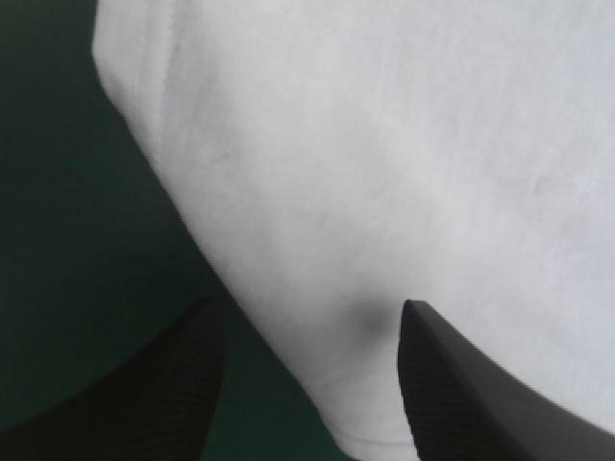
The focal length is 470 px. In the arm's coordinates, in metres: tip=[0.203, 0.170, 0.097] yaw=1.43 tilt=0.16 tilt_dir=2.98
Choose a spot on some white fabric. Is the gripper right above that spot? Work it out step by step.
White fabric: pixel (357, 156)
Where the gripper would land: (310, 309)
Error right in the image ~ 0.012 m
Error up in the image ~ 0.045 m
Image right, in the arm's axes = (cos(yaw), sin(yaw)) = (cos(1.43), sin(1.43)) = (0.140, 0.990)
Image up, in the arm's axes = (-sin(yaw), cos(yaw)) = (-0.990, 0.140)
Move = error right * image right + error up * image up = 0.012 * (0.140, 0.990) + 0.045 * (-0.990, 0.140) = (-0.043, 0.018) m
Goal = tip + move = (0.203, 0.170) + (-0.043, 0.018) = (0.160, 0.188) m
Length of the move = sqrt((-0.043)**2 + 0.018**2) = 0.047 m
Lined up (within 0.02 m)? 0.047 >= 0.02, so no
